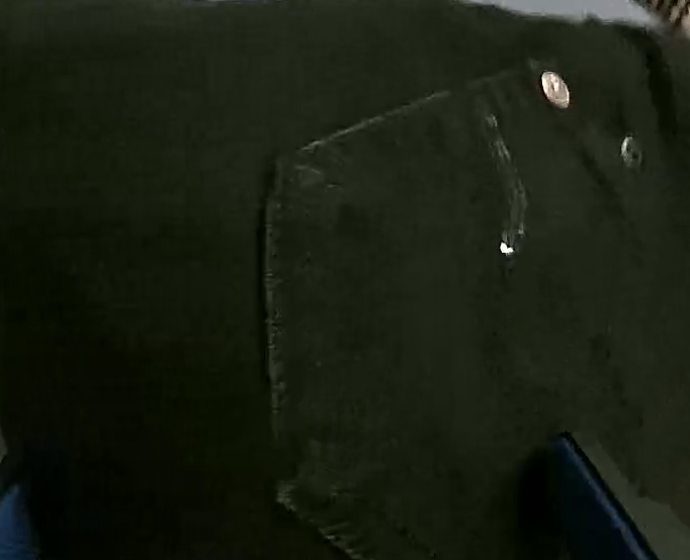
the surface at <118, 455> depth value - 9 cm.
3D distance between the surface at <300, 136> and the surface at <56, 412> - 7 cm.
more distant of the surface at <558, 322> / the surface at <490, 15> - The surface at <490, 15>.
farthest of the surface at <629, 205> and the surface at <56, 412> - The surface at <629, 205>.
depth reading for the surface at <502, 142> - 14 cm.
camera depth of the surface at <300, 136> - 12 cm.
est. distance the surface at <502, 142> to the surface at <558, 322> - 4 cm.
